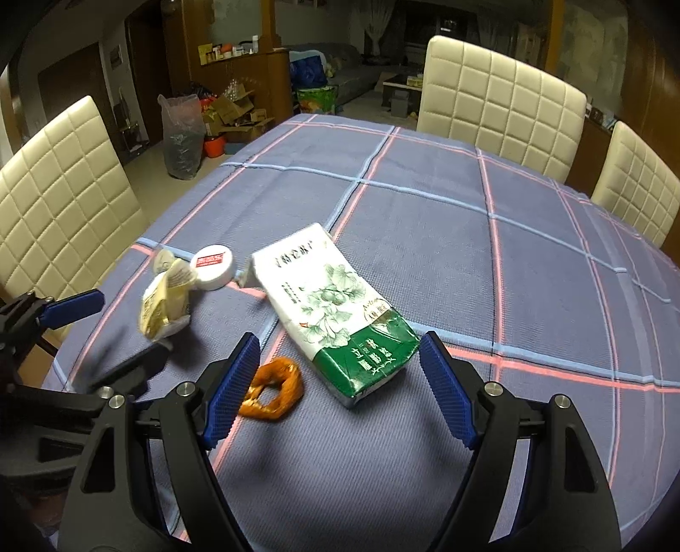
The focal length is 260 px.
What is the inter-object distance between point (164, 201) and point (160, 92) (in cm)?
200.4

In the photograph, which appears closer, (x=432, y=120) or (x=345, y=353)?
(x=345, y=353)

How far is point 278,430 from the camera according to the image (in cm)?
12.6

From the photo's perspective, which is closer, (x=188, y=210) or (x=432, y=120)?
(x=188, y=210)

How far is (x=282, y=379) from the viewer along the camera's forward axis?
13.2cm

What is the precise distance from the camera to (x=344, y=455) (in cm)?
11.8

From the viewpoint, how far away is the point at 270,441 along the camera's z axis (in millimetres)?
121

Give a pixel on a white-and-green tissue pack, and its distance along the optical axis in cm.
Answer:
[336,305], 13.6 cm

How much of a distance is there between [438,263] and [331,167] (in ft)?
0.575

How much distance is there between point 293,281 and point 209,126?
230.2 centimetres

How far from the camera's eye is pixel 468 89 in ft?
1.298

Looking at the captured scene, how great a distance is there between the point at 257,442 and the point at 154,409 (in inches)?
3.08

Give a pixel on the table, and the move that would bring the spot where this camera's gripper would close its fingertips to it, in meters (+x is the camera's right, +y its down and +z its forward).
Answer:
(446, 237), offset (0.097, -0.068, 0.094)

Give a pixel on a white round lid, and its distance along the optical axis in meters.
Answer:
(213, 267), 0.186 meters

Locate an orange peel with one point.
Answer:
(274, 389)

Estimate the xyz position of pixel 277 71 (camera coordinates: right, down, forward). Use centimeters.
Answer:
(-48.7, -157.3, 157.3)

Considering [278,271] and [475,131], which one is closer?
[278,271]

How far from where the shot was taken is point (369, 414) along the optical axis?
0.435 feet

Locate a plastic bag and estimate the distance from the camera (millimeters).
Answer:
(183, 136), 1587 millimeters

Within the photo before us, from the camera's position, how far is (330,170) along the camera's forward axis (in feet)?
0.964

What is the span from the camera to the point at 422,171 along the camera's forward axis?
298 mm

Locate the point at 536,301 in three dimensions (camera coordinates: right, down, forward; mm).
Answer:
(171, 26, 179)
